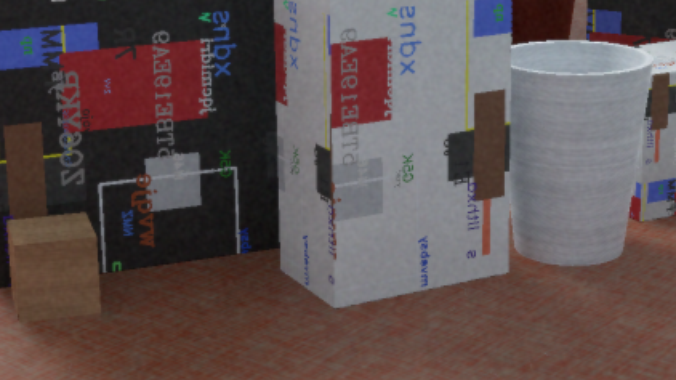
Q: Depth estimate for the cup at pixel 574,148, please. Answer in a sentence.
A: I'd say 71 centimeters.
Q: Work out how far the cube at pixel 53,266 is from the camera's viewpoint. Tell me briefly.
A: Somewhere near 68 centimeters.
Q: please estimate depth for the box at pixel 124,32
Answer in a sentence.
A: I'd estimate 71 centimeters.
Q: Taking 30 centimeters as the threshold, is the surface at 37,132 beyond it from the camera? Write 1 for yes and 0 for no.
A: 1
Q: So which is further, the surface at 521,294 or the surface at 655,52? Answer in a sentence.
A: It would be the surface at 655,52.
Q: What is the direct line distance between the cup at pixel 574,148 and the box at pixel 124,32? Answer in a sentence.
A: The distance is about 22 centimeters.
